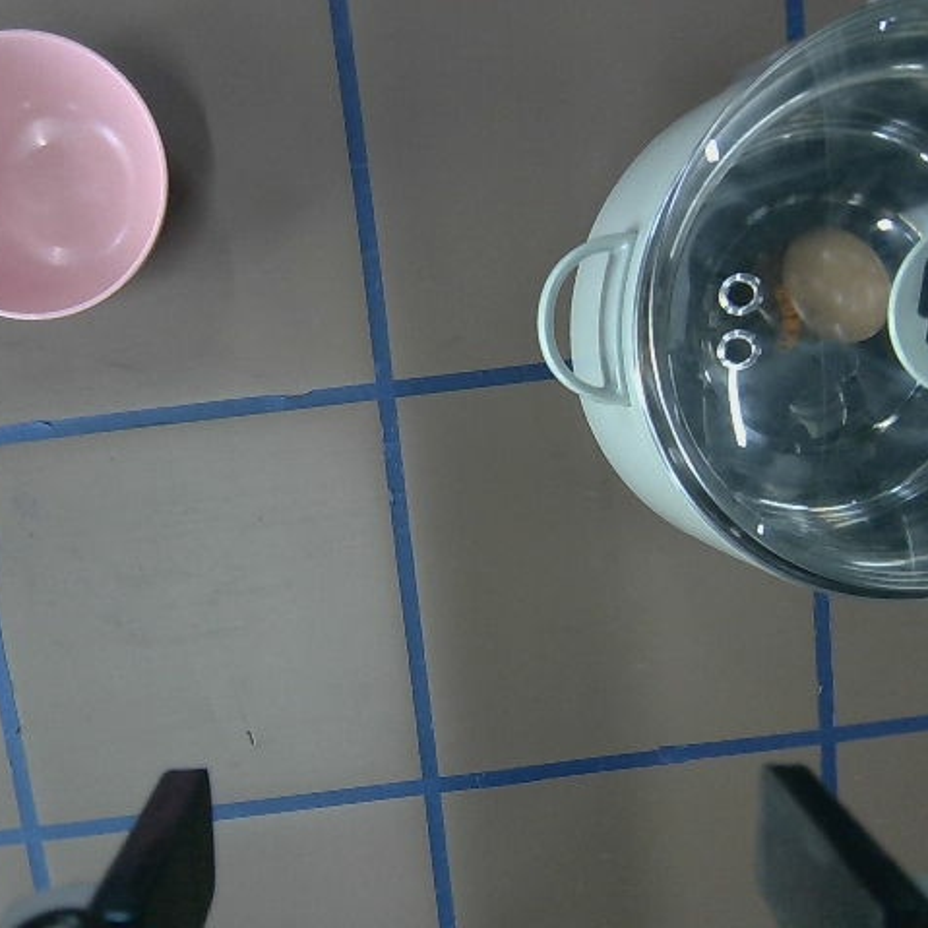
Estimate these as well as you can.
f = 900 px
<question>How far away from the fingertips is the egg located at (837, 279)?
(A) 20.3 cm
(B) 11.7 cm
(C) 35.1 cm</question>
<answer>C</answer>
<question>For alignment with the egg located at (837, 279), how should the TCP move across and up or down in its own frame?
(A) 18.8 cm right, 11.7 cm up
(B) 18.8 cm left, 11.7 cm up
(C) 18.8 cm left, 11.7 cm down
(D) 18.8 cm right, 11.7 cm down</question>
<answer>A</answer>
